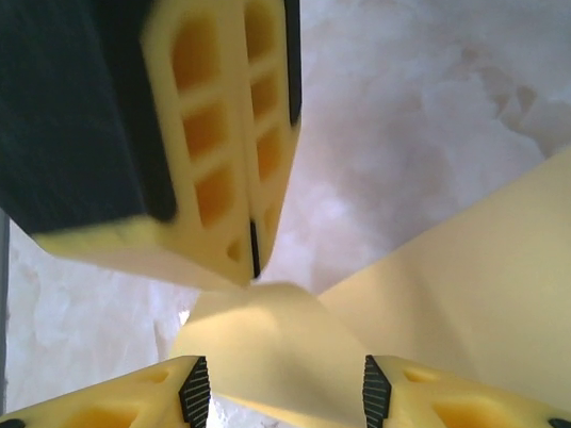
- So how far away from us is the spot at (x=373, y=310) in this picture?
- Approximately 16.3 cm.
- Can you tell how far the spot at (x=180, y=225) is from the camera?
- The camera is 6.4 cm from the spot at (x=180, y=225).
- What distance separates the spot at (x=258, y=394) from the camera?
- The depth is 16.0 cm.
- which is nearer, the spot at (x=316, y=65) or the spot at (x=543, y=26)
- The spot at (x=543, y=26), I think.
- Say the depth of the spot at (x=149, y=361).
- It's about 18.4 cm away.
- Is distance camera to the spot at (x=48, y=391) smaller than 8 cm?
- No
